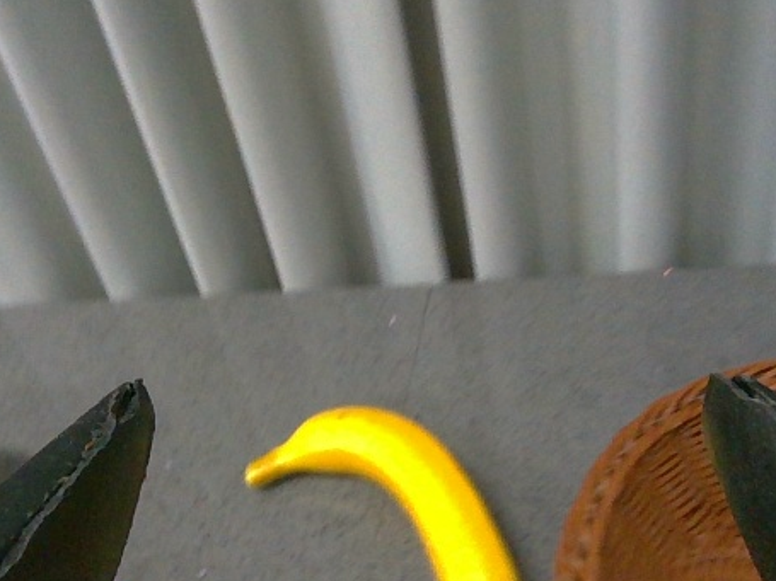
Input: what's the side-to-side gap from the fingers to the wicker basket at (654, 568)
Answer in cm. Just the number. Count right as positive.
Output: 12.7
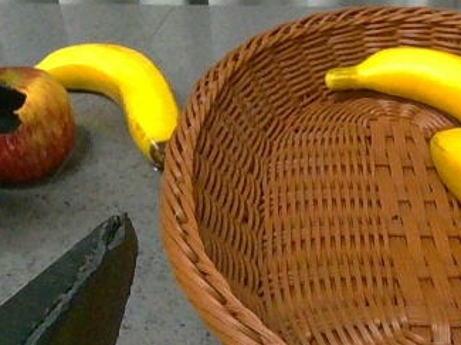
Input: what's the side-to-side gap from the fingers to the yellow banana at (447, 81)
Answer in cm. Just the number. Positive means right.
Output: 9.1
